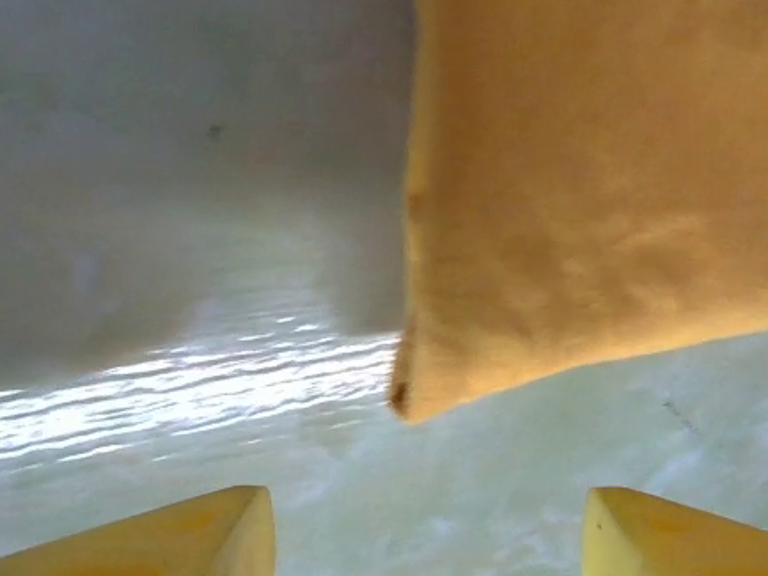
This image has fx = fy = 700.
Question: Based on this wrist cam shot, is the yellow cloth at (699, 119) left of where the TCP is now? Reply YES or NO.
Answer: NO.

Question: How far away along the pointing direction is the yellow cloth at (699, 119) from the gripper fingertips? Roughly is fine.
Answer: 5 cm from the fingertips.

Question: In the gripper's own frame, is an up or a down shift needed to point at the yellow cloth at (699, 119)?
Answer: You'd move up.

